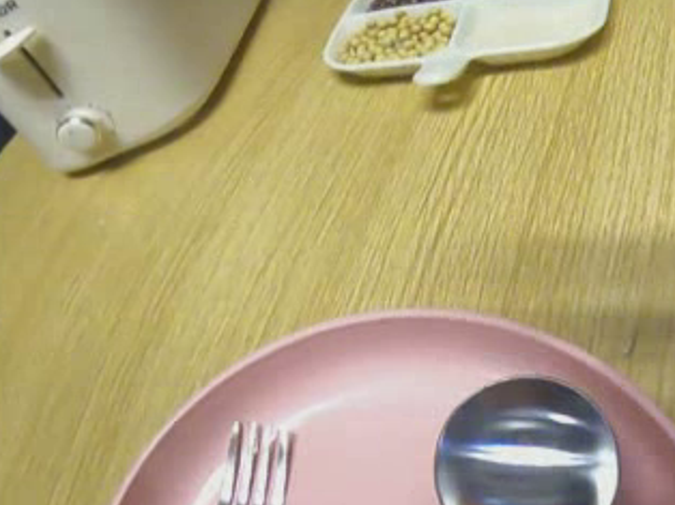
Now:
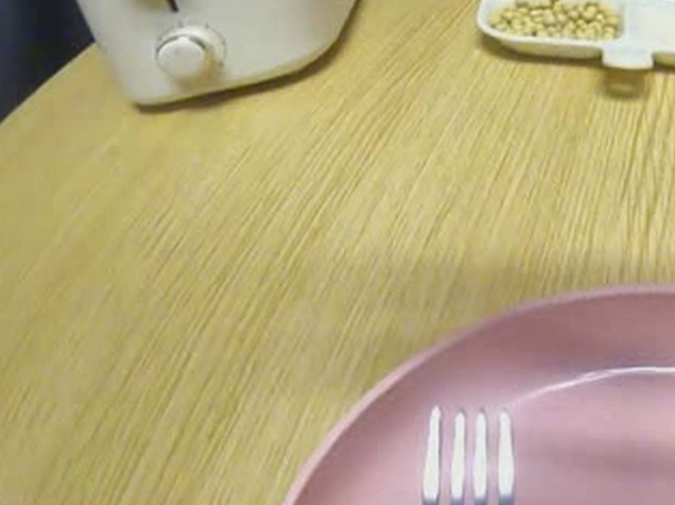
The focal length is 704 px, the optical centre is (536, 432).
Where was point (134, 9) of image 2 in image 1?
[31, 99]
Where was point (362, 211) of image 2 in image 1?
[215, 257]
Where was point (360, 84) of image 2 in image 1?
[233, 129]
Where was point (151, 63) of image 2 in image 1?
[57, 141]
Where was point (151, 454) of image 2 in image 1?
[64, 479]
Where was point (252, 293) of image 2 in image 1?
[133, 340]
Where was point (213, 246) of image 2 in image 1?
[109, 300]
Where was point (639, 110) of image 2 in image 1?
[458, 118]
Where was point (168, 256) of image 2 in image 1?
[79, 313]
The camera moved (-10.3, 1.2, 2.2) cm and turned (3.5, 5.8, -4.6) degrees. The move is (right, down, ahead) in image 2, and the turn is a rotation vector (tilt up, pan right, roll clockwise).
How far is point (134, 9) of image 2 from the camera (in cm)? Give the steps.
Match in image 1: (31, 99)
Lens distortion: too large to triangulate
Depth by eye ≈ 24.5 cm
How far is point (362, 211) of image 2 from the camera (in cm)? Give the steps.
Match in image 1: (215, 257)
Lens distortion: too large to triangulate
Depth by eye ≈ 26.5 cm
